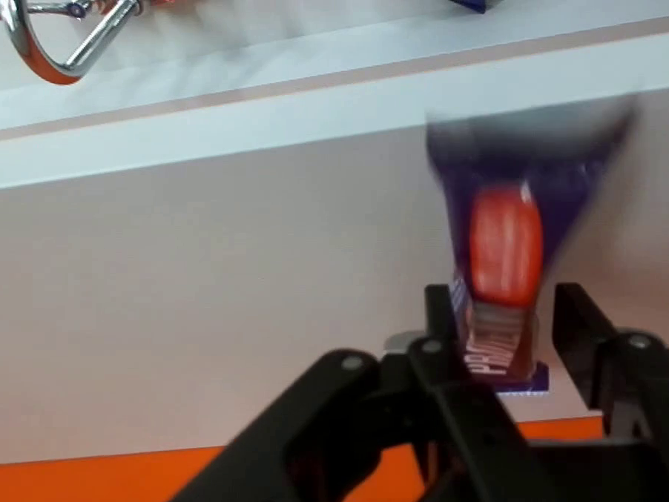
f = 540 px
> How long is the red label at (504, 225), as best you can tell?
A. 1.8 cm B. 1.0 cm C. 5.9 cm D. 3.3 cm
D
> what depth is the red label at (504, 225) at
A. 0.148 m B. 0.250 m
A
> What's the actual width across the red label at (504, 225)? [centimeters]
2.0 cm
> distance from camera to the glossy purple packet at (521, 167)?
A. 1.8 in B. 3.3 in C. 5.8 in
C
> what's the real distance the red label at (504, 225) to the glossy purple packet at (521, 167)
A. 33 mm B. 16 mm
B
